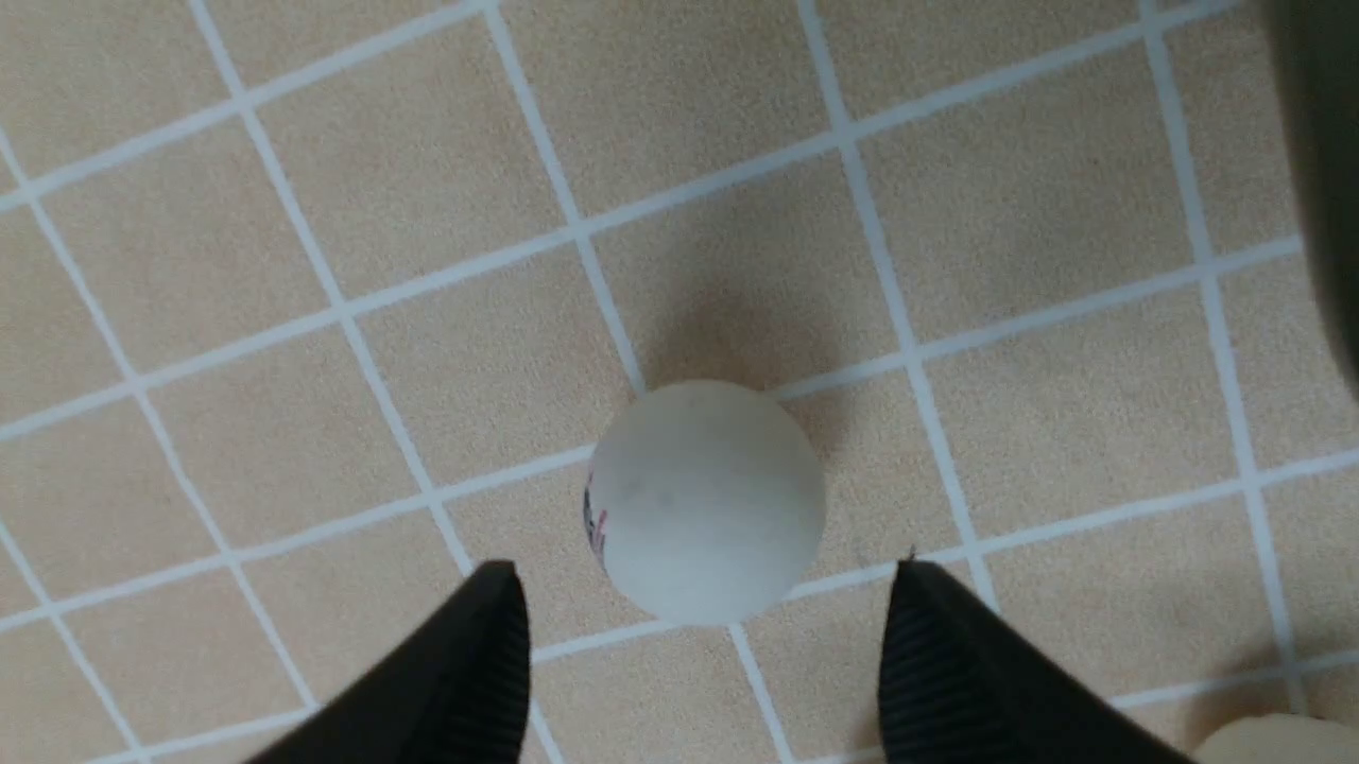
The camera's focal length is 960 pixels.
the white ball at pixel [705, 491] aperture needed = 3.7 centimeters
